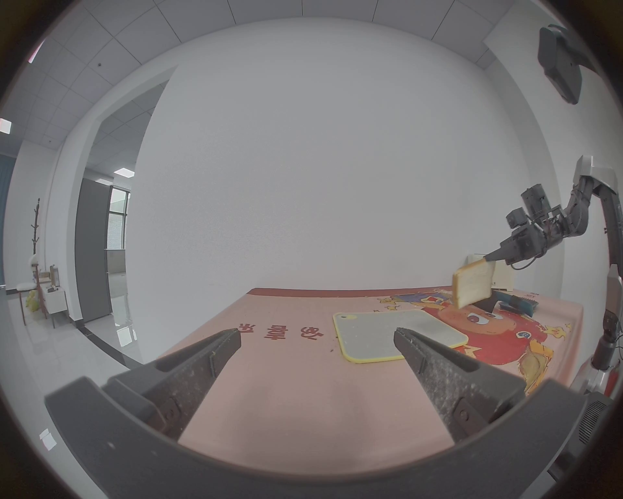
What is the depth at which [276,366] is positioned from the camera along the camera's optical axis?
0.212 m

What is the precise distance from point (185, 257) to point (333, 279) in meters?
0.681

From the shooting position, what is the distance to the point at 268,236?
676 mm

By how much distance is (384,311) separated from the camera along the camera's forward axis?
0.427 meters

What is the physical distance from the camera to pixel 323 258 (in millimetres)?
681

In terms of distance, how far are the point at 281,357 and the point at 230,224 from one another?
595 millimetres

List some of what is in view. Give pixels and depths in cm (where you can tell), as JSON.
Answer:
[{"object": "bread", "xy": [472, 283]}, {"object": "board", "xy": [389, 325], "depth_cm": 34.2}]

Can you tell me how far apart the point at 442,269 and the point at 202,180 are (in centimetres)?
120.7

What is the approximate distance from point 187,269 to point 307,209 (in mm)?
615

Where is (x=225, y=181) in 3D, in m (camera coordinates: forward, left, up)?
(0.666, 0.386, 0.300)

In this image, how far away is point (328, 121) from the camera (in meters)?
0.672

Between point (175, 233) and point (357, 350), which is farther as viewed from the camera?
point (175, 233)

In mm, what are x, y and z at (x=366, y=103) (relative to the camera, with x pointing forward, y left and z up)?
(673, -270, 746)

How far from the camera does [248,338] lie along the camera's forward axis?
286mm

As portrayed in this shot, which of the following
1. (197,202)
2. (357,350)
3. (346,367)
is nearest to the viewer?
(346,367)

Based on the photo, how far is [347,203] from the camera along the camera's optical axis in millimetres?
682

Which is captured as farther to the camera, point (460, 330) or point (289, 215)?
point (289, 215)

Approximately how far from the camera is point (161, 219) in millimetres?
666
